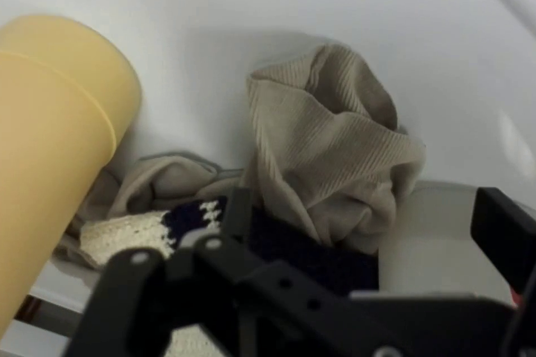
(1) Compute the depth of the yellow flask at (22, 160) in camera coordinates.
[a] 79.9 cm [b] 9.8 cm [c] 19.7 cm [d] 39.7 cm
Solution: [c]
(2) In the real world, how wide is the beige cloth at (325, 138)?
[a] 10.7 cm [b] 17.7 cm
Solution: [a]
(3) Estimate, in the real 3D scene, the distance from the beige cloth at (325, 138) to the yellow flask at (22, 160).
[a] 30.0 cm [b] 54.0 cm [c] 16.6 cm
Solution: [c]
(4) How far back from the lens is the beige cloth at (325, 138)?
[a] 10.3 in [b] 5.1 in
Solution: [a]
